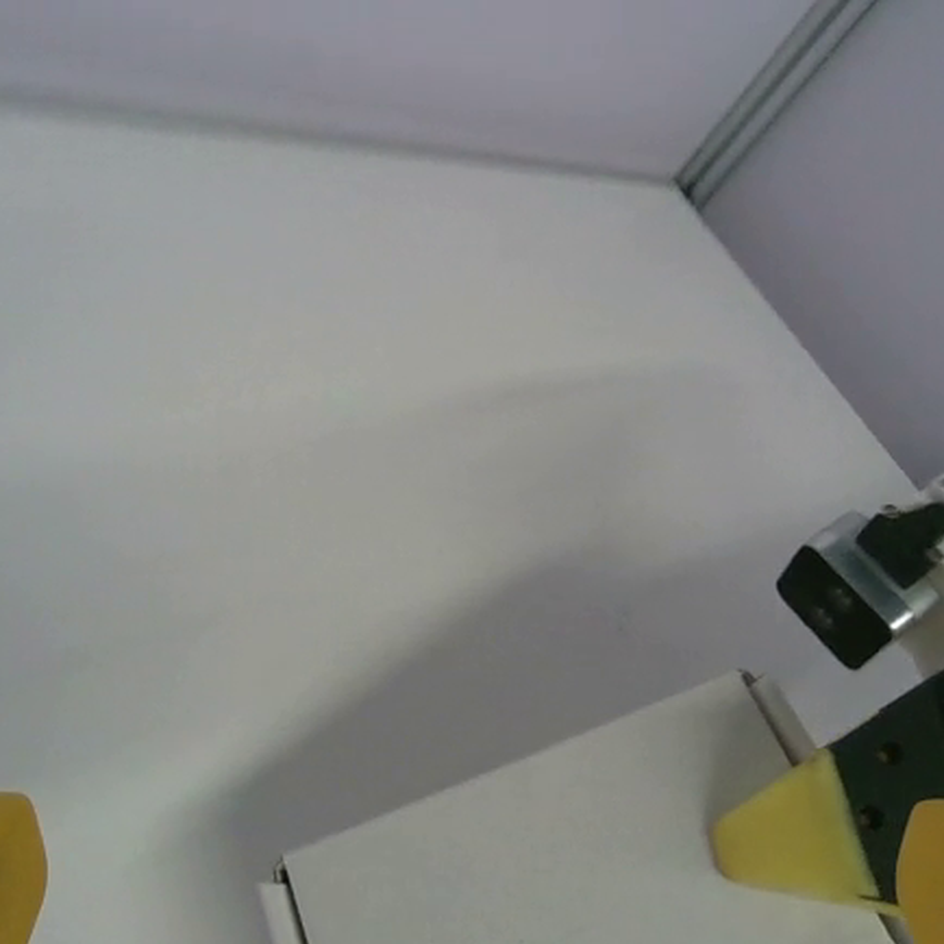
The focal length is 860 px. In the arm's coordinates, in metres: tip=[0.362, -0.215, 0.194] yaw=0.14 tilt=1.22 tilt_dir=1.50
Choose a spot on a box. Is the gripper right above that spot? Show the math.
Box: at (592, 892)
Where the gripper would land: below the picture
Error right in the picture ≈ 0.101 m
Error up in the picture ≈ 0.038 m
Picture right, in the arm's axes = (cos(yaw), sin(yaw)) = (cos(0.14), sin(0.14)) = (0.990, 0.140)
Picture up, in the arm's axes = (-sin(yaw), cos(yaw)) = (-0.140, 0.990)
Move = error right × picture right + error up × picture up = 0.101 × (0.990, 0.140) + 0.038 × (-0.140, 0.990) = (0.095, 0.052) m
Target = tip + move = (0.362, -0.215) + (0.095, 0.052) = (0.457, -0.163) m
Length of the move = √(0.095² + 0.052²) = 0.108 m
Lined up (within 0.02 m)? 0.108 ≥ 0.02, so no
